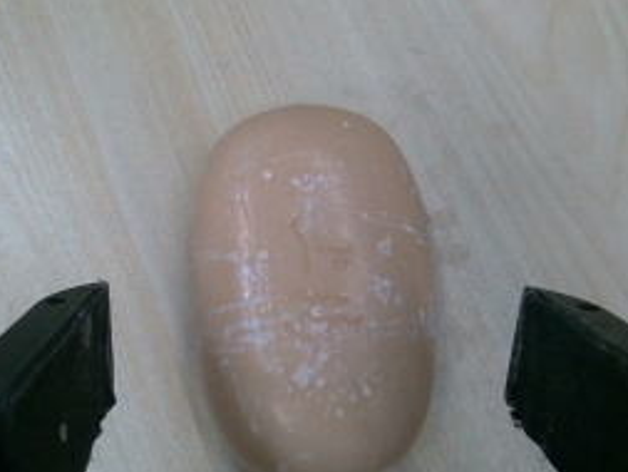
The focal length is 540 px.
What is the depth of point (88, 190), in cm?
15.1
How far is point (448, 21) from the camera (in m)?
0.157
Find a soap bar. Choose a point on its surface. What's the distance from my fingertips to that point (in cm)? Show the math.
Where the fingertips would meet: at (299, 304), depth ≈ 11.2 cm
Soap bar: at (311, 244), depth ≈ 12.3 cm
Ahead = object depth − fingertip depth = 12.3 − 11.2 = 1.1 cm
Right of the fingertips ≈ 0.4 cm
Down from the fingertips ≈ -1.3 cm
Total distance = √(ahead² + right² + down²) = √(1.1² + 0.4² + (-1.3)²) = 1.7 cm
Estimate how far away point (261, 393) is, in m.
0.120
